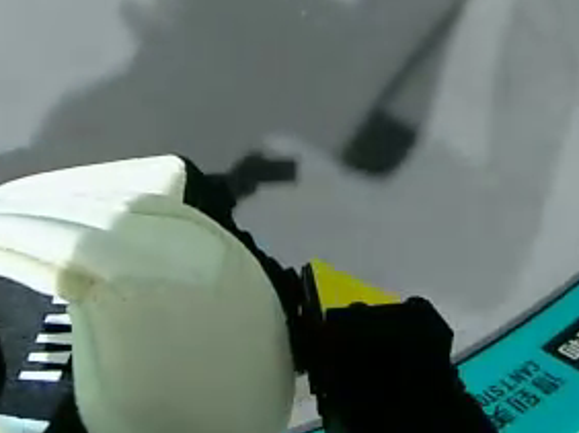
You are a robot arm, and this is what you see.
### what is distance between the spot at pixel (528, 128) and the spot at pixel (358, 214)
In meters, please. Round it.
It's about 0.17m.

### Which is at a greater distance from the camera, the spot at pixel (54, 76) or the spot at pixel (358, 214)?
The spot at pixel (358, 214) is the farther one.

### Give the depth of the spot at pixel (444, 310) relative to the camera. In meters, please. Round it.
0.33m or so.

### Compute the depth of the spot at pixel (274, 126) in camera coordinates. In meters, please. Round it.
That's 0.28m.

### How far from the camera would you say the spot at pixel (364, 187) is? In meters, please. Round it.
The spot at pixel (364, 187) sits about 0.30m away.

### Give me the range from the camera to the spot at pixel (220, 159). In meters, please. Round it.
I'd say 0.28m.

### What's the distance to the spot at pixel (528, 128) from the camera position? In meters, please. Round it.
Maybe 0.32m.

